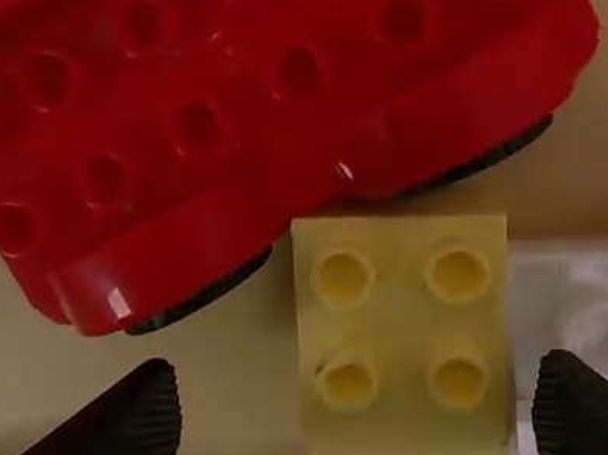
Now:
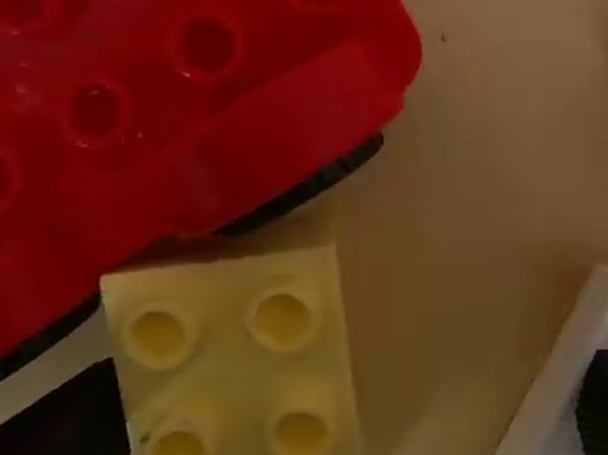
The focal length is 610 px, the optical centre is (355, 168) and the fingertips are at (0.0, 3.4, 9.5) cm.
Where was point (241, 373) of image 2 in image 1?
[409, 321]
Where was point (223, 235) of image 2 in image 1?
[391, 195]
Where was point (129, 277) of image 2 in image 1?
[320, 223]
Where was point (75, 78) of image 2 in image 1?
[284, 43]
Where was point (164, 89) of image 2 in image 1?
[362, 57]
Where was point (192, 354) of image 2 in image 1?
[369, 298]
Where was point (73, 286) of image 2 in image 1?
[261, 232]
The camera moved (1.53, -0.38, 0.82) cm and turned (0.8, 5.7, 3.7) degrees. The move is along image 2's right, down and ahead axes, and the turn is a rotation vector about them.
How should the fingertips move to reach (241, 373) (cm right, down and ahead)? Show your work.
Match in image 1: (409, 321)
Lens distortion: small
Without the rotation = (409, 321) rotated by (-0.8, -5.7, -3.7) degrees = (358, 328)
Shift in x = 358 - 241 = 117 px
Pixels from centre = 358 - 355 = 3 px
Depth = (focal length * move right - pixels from centre * move ahead) / shift = (610 * 1.53 - 3 * 0.82) / 117 = (933.3 - 2.46) / 117 = 930.84 / 117 = 8.0 cm
Right of the camera = (x - centre x) * depth / focal length = (241 - 355) * 8.0 / 610 = -1.5 cm
Down from the camera = (y - centre y) * depth / focal length = (373 - 168) * 8.0 / 610 = 2.7 cm
From the fingertips = (right, down, depth) - fingertips = (-1.5, 2.7, 8.0) - (0.0, 3.4, 9.5) = (-1.5, -0.7, -1.5) cm
Would closing now pinch that exact spot? maybe
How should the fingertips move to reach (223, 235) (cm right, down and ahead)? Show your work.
Match in image 1: (391, 195)
Lens distortion: small
Without the rotation = (391, 195) rotated by (-0.8, -5.7, -3.7) degrees = (332, 203)
Shift in x = 332 - 223 = 109 px
Pixels from centre = 332 - 355 = -23 px
Depth = (focal length * move right - pixels from centre * move ahead) / shift = (610 * 1.53 - (-23) * 0.82) / 109 = (933.3 - (-18.86)) / 109 = 952.16 / 109 = 8.7 cm
Right of the camera = (x - centre x) * depth / focal length = (223 - 355) * 8.7 / 610 = -1.9 cm
Down from the camera = (y - centre y) * depth / focal length = (235 - 168) * 8.7 / 610 = 1.0 cm
From the fingertips = (right, down, depth) - fingertips = (-1.9, 1.0, 8.7) - (0.0, 3.4, 9.5) = (-1.9, -2.4, -0.8) cm
Would closing now pinch that exact spot? no
